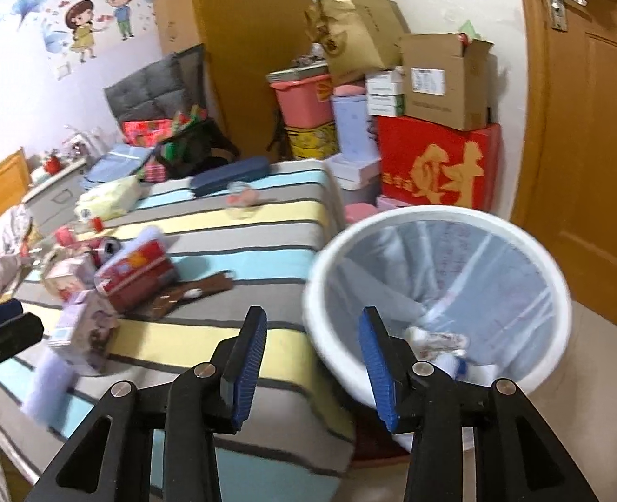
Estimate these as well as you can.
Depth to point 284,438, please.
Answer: 15.1 cm
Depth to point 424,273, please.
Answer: 34.9 cm
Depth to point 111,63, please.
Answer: 111.3 cm
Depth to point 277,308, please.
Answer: 23.8 cm
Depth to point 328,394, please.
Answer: 20.7 cm
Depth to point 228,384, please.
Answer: 7.1 cm
